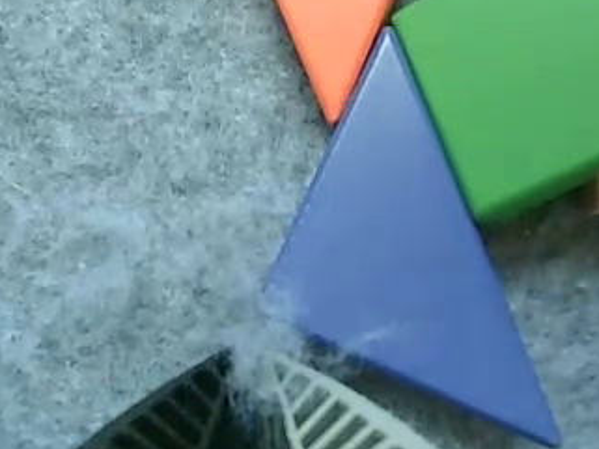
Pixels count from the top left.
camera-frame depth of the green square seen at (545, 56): 4.6 in
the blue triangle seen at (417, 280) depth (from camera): 4.7 in
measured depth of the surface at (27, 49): 5.4 in
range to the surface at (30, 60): 5.4 in
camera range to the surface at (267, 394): 4.8 in
